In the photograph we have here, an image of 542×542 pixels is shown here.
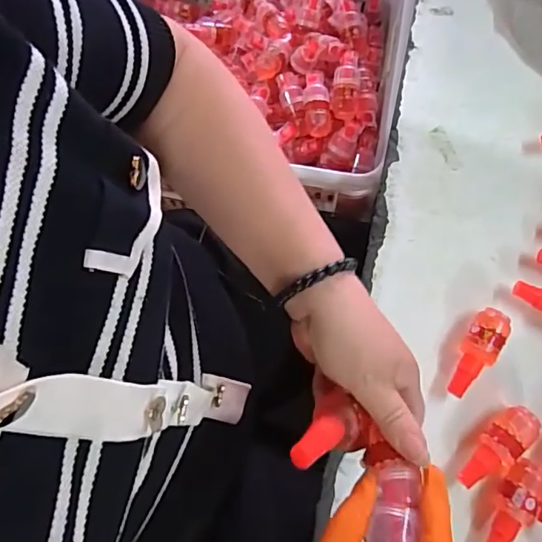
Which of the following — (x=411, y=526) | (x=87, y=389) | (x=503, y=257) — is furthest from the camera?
(x=503, y=257)

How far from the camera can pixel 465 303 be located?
45.3 centimetres

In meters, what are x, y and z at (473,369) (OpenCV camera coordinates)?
(0.164, 0.079, 0.420)

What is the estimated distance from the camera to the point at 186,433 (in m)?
0.37

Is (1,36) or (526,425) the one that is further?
(526,425)

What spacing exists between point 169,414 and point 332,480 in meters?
0.17

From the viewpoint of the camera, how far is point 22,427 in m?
0.24

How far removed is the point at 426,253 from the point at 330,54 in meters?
0.33

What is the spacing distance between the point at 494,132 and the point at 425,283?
6.46 inches

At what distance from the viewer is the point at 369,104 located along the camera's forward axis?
613mm

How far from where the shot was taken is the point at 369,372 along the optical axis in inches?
12.53

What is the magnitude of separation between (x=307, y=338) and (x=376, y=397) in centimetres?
6.0

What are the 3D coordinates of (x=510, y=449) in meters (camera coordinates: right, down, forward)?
(0.184, 0.136, 0.402)

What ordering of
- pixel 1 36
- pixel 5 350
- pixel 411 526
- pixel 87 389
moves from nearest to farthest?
pixel 1 36 < pixel 5 350 < pixel 87 389 < pixel 411 526

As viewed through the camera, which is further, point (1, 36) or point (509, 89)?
point (509, 89)

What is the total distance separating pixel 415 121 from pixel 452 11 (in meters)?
0.13

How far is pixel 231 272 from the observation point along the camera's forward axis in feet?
1.67

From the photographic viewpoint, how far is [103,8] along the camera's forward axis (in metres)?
0.29

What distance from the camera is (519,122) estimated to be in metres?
0.48

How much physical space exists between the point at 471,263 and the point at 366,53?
37.9cm

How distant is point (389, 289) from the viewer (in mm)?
462

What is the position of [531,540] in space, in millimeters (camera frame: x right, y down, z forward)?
(205, 210, 416)

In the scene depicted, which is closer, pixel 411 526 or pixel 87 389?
pixel 87 389
